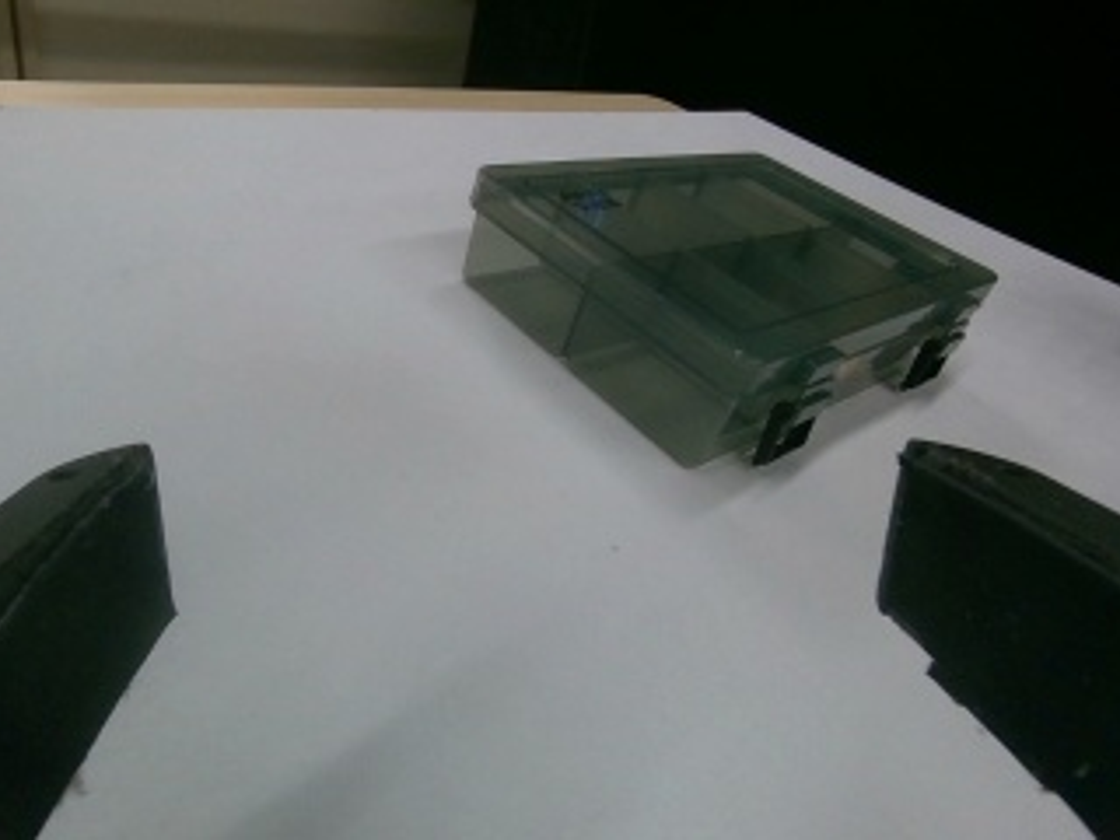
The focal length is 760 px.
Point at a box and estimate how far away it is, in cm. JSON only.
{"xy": [726, 299], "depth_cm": 25.6}
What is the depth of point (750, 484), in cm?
25.0
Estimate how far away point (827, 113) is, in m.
1.00
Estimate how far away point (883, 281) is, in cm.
30.9
